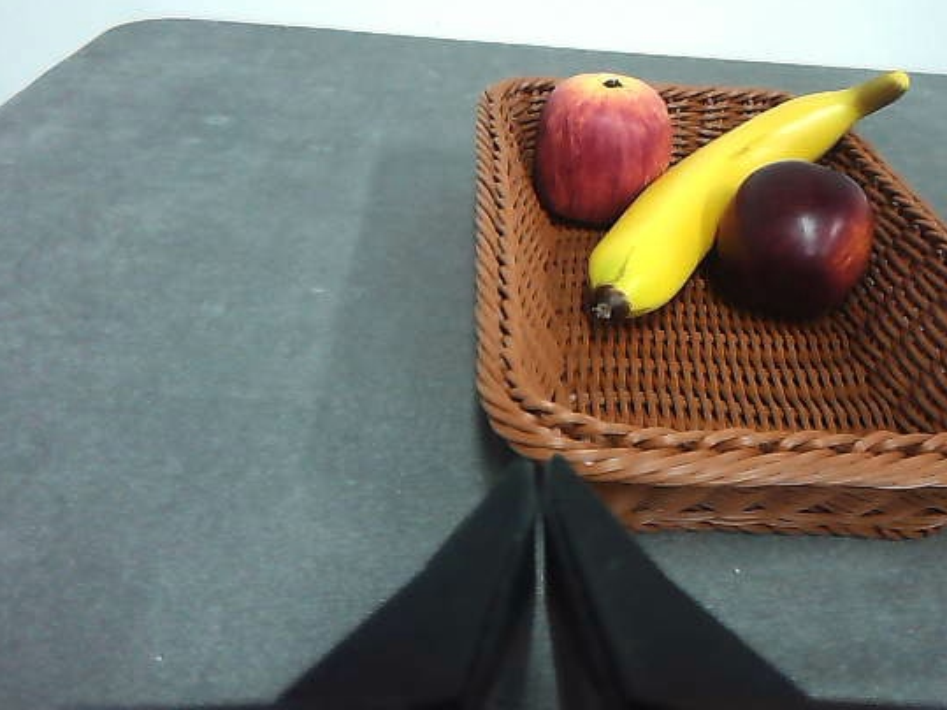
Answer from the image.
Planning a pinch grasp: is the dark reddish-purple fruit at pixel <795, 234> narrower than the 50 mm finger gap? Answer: no
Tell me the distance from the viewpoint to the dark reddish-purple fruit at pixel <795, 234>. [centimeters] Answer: Around 32.8 cm.
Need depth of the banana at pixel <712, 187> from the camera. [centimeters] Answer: About 37.0 cm from the camera.
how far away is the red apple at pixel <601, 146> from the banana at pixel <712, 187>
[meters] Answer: Straight line: 0.056 m.
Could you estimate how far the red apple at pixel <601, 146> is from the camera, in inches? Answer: 15.0 in.
